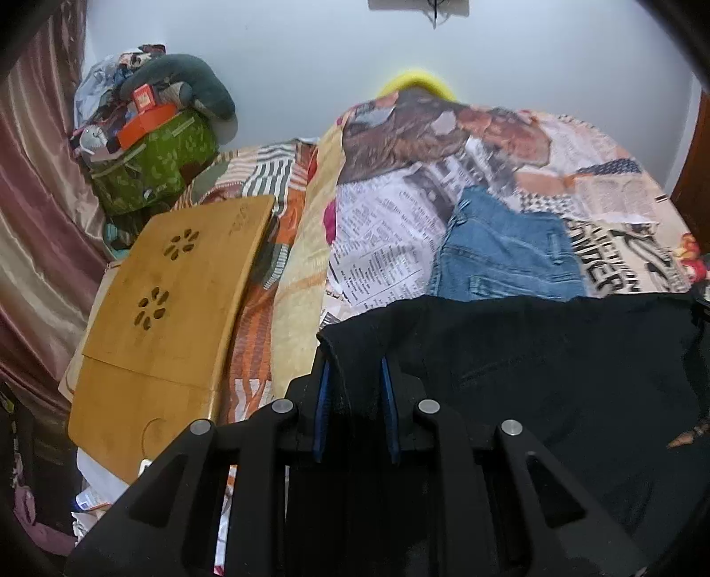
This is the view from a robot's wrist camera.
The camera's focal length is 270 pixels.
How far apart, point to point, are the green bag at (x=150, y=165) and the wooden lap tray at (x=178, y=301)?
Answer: 0.898 meters
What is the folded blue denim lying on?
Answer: The newspaper-print bedspread.
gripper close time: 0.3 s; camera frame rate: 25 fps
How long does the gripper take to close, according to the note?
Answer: 0.3 s
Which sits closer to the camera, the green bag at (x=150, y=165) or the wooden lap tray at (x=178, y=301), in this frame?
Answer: The wooden lap tray
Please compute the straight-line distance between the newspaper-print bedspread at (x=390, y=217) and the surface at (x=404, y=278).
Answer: 0.086 meters
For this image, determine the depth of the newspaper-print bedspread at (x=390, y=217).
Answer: 0.335 meters
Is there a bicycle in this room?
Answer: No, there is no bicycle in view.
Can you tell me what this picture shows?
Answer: A black gripper holds up a dark piece of fabric in a bedroom, in front of a bed with a patterned cover, with a wooden board and a stuffed green bag to the left.
